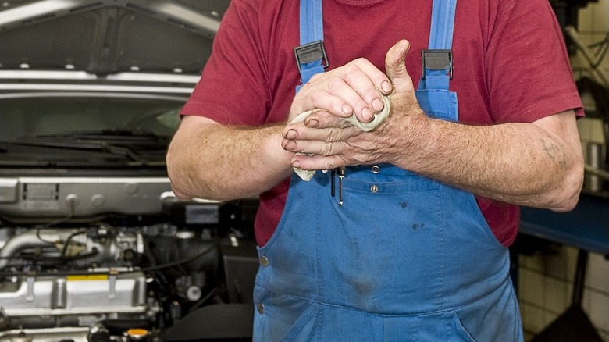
Need depth of the windshield wiper at [86, 147] from the camera. Use feet. Round it.
=> Roughly 11 ft.
please estimate depth for the spot at [594, 10]
Use feet. Round it.
=> Roughly 14 ft.
Identify whichever of the spot at [414, 131] and the spot at [201, 237] lies farther from the camera.
=> The spot at [201, 237].
what depth is the spot at [154, 266] at
Use feet. Round it.
=> Roughly 11 ft.
How far off is the spot at [414, 131] from the windshield wiper at [86, 147] (feet)? Round it.
=> Roughly 6 ft.
Compute the norm of the vector from the spot at [154, 266] to the spot at [594, 10]. Use feet. Round it.
=> Roughly 6 ft.
